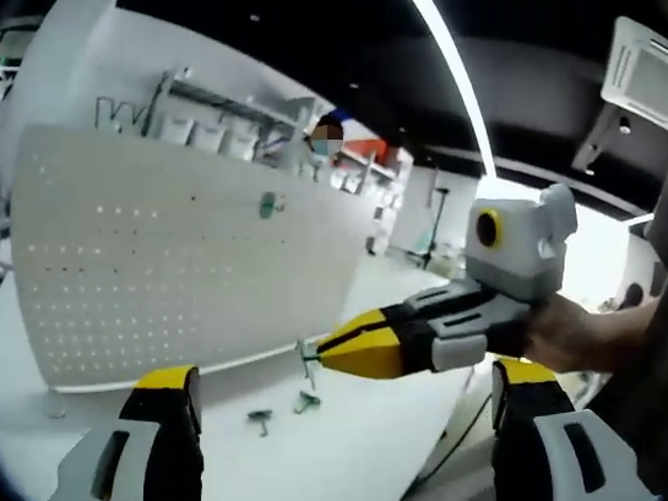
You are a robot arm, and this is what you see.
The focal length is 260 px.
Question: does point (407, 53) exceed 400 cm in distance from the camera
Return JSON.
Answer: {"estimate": false}

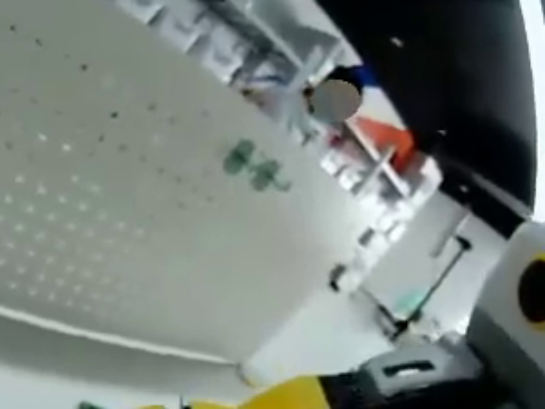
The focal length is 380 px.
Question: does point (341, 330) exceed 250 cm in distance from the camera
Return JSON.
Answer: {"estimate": false}

